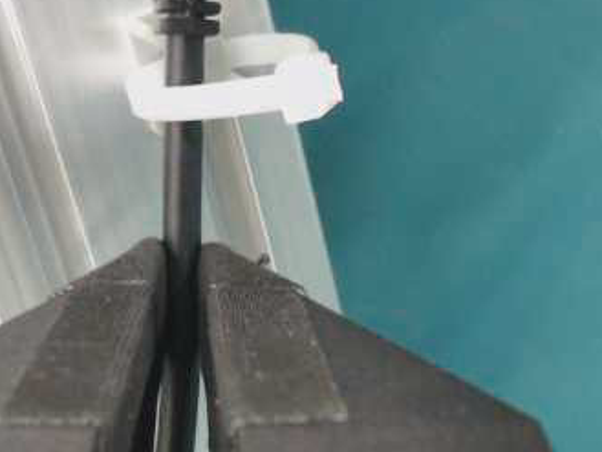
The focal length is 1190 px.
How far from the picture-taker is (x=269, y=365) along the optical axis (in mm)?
102

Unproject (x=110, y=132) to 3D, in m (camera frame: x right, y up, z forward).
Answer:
(-0.031, 0.015, 0.193)

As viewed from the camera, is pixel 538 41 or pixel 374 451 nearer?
pixel 374 451

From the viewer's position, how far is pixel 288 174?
210mm

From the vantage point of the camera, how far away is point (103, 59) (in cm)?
18.9

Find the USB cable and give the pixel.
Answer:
(182, 176)

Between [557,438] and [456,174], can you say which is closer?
[456,174]

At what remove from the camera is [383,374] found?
0.100m

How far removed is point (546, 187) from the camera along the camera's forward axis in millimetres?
264

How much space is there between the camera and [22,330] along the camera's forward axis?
0.112m

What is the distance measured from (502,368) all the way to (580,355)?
2.1 centimetres

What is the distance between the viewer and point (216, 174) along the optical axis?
208 millimetres

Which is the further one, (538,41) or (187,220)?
(538,41)

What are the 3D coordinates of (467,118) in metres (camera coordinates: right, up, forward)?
(0.034, 0.022, 0.252)

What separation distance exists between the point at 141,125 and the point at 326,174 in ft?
0.188

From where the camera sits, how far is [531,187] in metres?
0.262

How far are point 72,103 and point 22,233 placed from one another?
23mm

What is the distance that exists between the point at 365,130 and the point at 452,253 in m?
0.036
